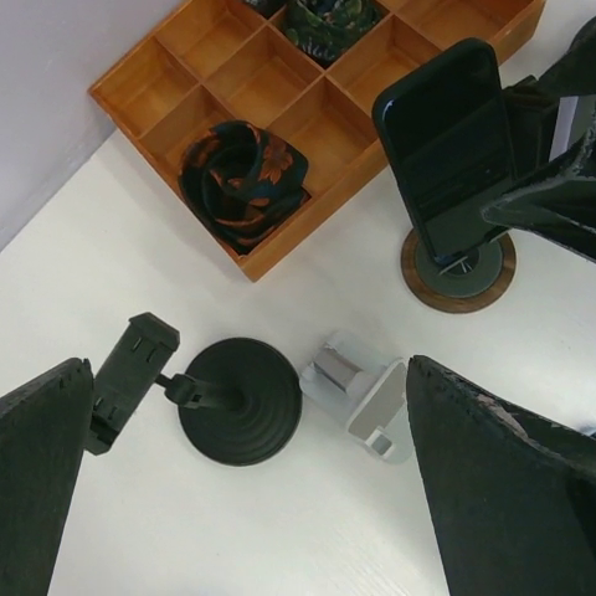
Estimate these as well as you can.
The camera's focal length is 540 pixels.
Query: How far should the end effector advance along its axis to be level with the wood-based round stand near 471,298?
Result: Roughly 20.3 centimeters ahead of the tips.
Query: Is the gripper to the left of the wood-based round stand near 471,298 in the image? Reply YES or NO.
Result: YES
